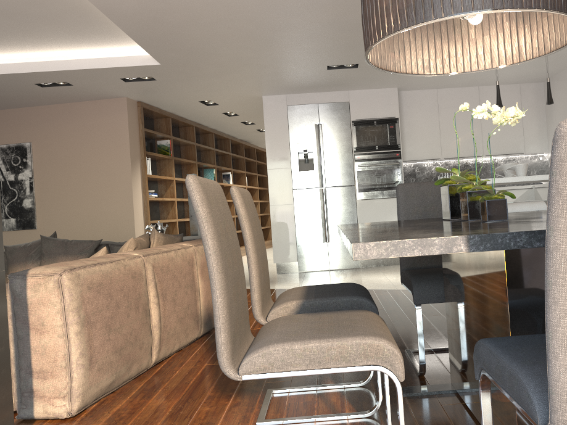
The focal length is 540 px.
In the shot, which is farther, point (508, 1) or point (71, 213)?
point (71, 213)

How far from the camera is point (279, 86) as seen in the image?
709cm

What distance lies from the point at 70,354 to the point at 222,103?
5932 millimetres

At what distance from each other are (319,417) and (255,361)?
33.3 inches

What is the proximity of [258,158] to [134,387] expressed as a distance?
1129cm

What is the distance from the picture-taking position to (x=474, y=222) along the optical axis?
1812mm

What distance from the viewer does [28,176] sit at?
7658mm

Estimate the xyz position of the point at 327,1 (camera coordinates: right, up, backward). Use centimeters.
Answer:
(36, 168, -428)

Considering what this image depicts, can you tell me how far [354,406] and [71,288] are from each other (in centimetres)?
135

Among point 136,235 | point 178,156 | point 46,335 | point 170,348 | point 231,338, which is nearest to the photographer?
point 231,338

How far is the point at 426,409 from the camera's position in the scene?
85.7 inches

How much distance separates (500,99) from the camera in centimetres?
466

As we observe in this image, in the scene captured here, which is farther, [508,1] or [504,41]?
[504,41]

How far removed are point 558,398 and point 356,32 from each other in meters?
4.62

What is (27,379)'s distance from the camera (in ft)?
8.30

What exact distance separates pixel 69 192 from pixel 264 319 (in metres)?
6.06

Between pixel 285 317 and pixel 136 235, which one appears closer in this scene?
pixel 285 317

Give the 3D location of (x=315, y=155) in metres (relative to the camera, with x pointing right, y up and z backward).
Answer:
(0.45, 0.80, -7.59)

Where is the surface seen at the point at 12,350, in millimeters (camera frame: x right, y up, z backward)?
(-1203, -614, -2580)

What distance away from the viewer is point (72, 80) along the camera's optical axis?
639 cm

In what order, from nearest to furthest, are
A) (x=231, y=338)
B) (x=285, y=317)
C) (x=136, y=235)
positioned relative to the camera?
(x=231, y=338)
(x=285, y=317)
(x=136, y=235)

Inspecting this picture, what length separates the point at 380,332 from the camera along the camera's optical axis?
1.53 meters

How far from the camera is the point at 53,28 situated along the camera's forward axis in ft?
17.2
